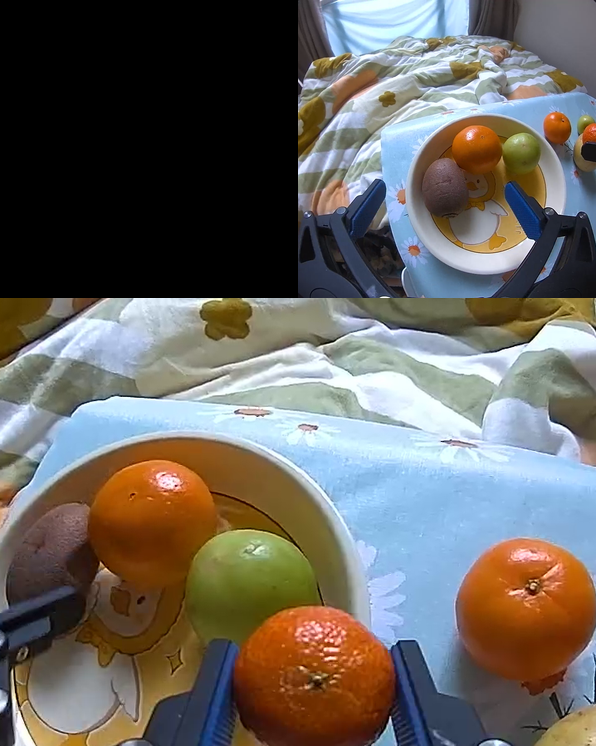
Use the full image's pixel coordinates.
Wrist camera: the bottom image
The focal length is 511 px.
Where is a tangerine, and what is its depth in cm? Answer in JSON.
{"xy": [314, 683], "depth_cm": 9.6}
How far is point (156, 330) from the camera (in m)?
0.584
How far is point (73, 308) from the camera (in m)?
0.645
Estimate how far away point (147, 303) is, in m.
0.596
